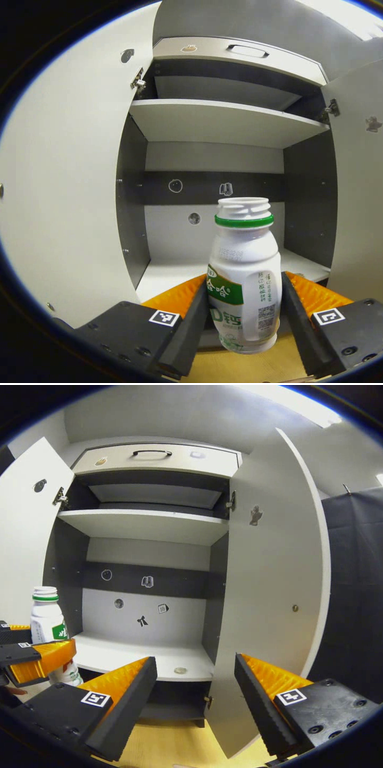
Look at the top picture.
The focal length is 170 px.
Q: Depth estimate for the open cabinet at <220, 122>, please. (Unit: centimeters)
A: Depth: 39.8 centimeters.
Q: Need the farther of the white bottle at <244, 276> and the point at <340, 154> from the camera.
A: The point at <340, 154> is further.
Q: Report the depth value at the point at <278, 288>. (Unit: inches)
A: Close to 3.5 inches.
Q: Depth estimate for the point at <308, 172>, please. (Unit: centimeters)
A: Its depth is about 42.4 centimeters.
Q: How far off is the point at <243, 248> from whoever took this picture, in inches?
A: 3.7 inches or so.
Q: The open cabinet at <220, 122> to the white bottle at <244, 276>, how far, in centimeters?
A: Around 40.5 centimeters.
